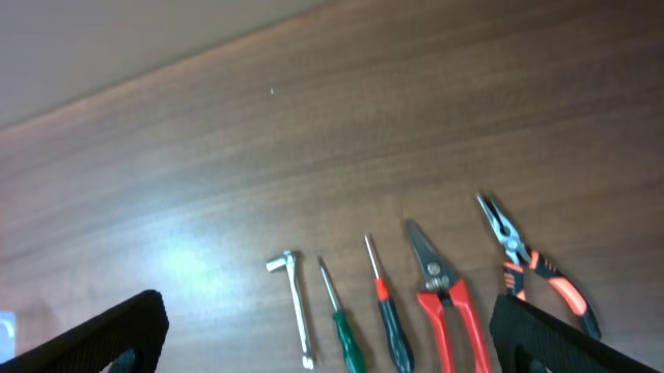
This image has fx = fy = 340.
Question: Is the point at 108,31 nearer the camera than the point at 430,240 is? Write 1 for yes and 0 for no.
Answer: 0

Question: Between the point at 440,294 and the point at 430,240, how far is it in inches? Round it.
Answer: 2 in

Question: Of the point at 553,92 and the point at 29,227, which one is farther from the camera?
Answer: the point at 29,227

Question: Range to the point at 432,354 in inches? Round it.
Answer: 14 in

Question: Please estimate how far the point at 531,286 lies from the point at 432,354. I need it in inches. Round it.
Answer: 5 in

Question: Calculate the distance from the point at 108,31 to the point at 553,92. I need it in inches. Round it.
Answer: 22 in

